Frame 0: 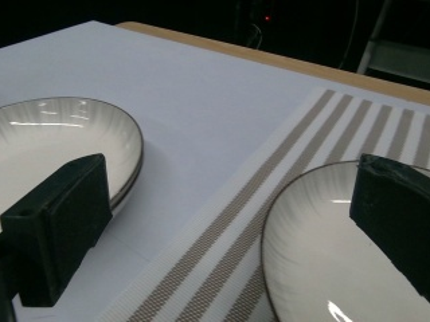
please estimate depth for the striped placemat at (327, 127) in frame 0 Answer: 12.4 inches
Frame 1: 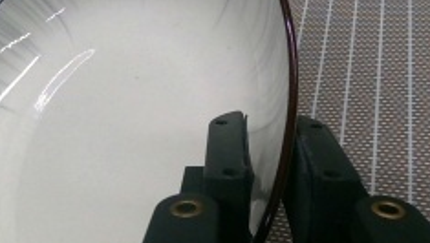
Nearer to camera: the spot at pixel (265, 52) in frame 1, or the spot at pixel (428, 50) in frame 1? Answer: the spot at pixel (265, 52) in frame 1
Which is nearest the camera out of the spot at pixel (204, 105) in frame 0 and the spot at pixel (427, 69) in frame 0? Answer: the spot at pixel (204, 105) in frame 0
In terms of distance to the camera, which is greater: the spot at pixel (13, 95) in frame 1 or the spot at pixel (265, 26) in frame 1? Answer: the spot at pixel (13, 95) in frame 1
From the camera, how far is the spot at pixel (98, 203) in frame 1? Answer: 6.3 inches
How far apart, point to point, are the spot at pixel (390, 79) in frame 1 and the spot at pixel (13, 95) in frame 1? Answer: 6.7 inches
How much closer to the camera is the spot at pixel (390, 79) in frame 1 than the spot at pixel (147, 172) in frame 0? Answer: 3.7 inches
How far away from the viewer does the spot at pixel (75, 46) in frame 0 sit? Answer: 19.4 inches
